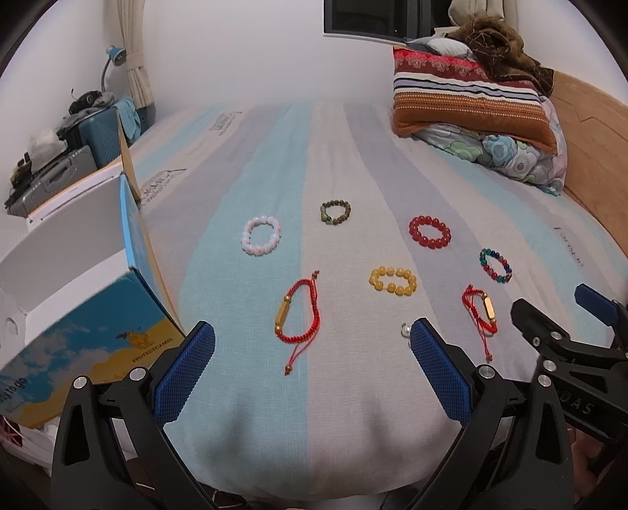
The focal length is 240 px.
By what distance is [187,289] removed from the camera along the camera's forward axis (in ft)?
0.859

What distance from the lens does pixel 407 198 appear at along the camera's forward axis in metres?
0.430

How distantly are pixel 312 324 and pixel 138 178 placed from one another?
0.655m

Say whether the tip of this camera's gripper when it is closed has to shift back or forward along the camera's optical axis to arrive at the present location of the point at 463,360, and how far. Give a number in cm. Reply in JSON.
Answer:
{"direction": "back", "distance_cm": 5.8}

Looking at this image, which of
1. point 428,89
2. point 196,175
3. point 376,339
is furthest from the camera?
point 428,89

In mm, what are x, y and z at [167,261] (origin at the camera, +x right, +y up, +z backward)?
(-202, -4, -295)

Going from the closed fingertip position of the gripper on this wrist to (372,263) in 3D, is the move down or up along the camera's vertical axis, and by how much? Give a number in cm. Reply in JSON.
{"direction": "up", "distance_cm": 2.8}

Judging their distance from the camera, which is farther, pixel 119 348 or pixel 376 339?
pixel 376 339

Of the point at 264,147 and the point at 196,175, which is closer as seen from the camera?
the point at 196,175

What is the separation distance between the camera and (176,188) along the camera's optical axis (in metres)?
0.464

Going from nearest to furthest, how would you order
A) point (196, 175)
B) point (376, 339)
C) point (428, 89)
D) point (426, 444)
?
1. point (426, 444)
2. point (376, 339)
3. point (196, 175)
4. point (428, 89)

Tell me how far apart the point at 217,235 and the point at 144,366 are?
0.209 metres

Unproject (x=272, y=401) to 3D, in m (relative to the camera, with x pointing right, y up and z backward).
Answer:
(-0.034, -0.124, -0.181)

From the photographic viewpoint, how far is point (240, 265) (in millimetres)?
292

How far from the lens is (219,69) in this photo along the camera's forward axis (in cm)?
87.3

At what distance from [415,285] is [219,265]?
9.50 inches

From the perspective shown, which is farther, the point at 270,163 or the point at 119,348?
the point at 270,163

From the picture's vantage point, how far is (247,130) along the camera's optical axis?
79.1 centimetres

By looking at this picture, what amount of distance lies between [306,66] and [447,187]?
0.932 meters

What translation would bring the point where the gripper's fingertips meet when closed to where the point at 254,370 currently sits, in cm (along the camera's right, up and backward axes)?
(-5.3, -6.9, -7.1)

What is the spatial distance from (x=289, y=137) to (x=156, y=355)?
0.725 meters

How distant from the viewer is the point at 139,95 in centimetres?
77.7

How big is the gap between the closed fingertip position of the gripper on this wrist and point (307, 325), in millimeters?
110

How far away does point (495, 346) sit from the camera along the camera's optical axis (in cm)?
20.5

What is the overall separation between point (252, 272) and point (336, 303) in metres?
0.106

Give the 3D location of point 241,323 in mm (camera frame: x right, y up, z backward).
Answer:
(-73, -67, -235)

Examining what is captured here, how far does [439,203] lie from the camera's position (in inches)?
16.77
